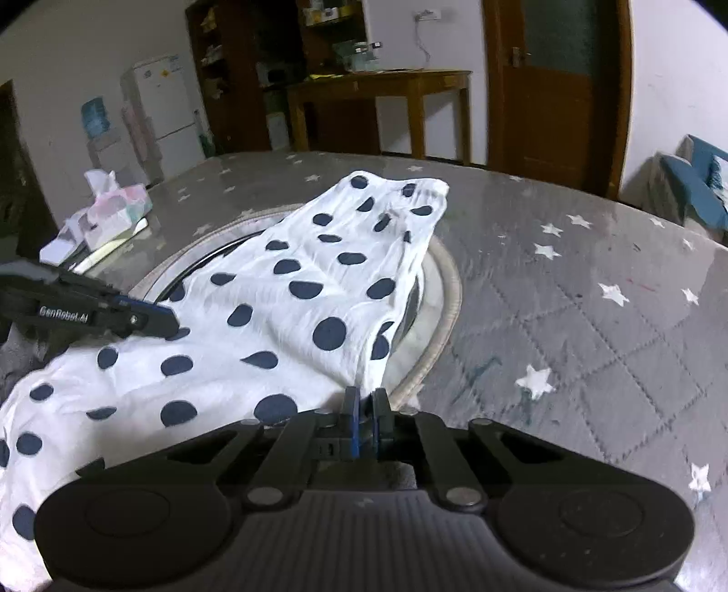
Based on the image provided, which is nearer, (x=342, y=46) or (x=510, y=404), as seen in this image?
(x=510, y=404)

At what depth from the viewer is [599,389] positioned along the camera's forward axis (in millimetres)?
155

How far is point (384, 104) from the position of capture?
2.027 m

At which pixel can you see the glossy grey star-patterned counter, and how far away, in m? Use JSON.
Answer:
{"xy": [569, 255], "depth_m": 0.252}

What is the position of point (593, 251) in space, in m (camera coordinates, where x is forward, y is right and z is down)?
(0.252, 0.210, -0.058)

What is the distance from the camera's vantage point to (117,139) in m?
2.304

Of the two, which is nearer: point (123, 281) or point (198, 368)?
point (198, 368)

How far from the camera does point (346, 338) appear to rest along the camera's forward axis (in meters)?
0.186

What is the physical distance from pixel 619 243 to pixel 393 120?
87.99 inches

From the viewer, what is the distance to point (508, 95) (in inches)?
66.12

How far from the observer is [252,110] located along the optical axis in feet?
9.543

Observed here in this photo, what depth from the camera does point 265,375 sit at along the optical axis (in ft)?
0.608

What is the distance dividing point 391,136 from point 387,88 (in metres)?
0.995

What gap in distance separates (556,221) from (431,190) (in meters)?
0.136

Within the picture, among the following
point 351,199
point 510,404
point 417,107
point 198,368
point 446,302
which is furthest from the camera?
point 417,107

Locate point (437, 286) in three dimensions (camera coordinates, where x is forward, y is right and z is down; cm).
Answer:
(24.3, 5.4, -2.1)

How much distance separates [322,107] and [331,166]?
234.5 cm

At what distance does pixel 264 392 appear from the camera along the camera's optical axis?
0.173 m
